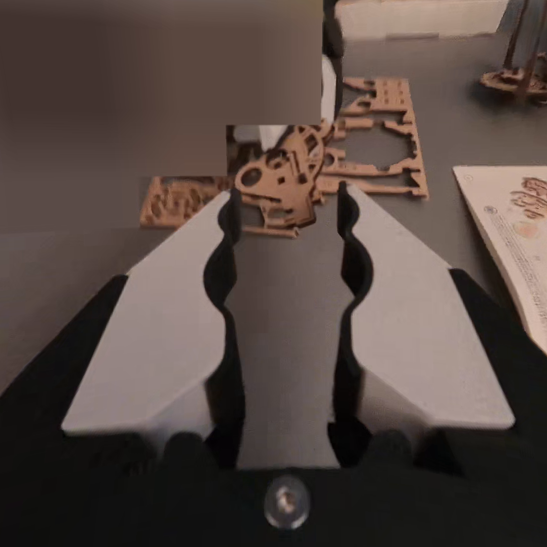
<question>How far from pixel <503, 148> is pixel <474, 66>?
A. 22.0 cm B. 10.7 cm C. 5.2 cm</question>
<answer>B</answer>
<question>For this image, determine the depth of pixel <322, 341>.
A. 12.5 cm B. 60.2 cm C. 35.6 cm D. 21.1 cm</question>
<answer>D</answer>
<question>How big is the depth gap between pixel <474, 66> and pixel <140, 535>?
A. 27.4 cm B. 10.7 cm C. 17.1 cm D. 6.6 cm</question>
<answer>A</answer>
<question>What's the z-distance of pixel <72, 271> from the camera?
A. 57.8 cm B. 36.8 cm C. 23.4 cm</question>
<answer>C</answer>
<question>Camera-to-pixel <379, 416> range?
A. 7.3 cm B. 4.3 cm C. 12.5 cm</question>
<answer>A</answer>
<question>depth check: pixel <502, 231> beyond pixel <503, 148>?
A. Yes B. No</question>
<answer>B</answer>
